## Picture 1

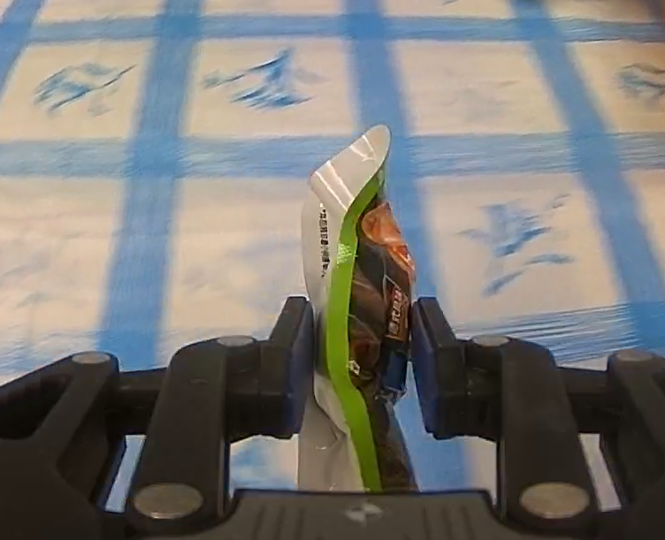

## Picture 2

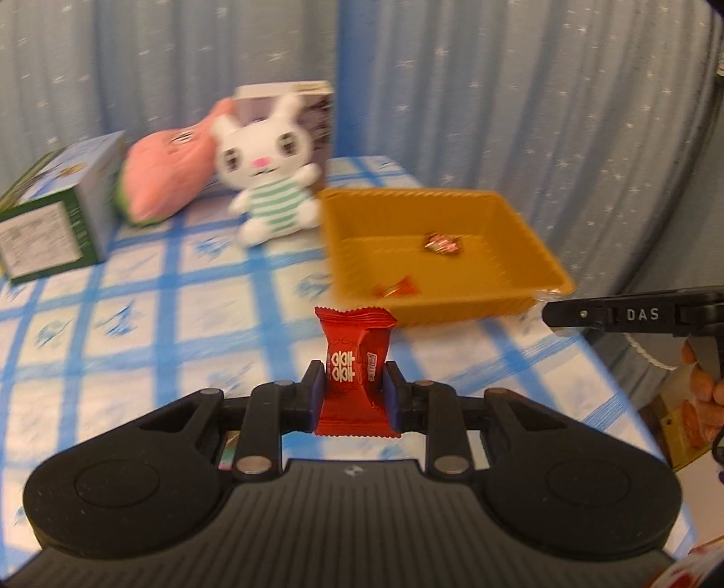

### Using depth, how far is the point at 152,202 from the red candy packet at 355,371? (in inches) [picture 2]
Approx. 15.9 inches

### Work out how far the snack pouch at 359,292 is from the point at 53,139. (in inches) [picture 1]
Approx. 10.0 inches

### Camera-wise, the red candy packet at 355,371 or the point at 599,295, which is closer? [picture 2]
The red candy packet at 355,371

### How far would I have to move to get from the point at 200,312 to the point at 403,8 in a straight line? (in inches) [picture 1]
Approx. 9.9 inches

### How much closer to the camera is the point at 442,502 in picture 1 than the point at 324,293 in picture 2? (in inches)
12.7 inches

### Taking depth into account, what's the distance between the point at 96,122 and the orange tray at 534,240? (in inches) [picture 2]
Approx. 35.0 inches

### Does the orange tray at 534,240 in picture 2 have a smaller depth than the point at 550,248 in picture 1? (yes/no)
No

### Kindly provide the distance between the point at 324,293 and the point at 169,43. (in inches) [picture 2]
Approx. 24.1 inches

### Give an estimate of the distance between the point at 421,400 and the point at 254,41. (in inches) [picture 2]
Approx. 25.5 inches

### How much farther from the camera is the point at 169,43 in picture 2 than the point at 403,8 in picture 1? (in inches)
2.6 inches

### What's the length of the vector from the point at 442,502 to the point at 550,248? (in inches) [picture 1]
Approx. 10.3 inches

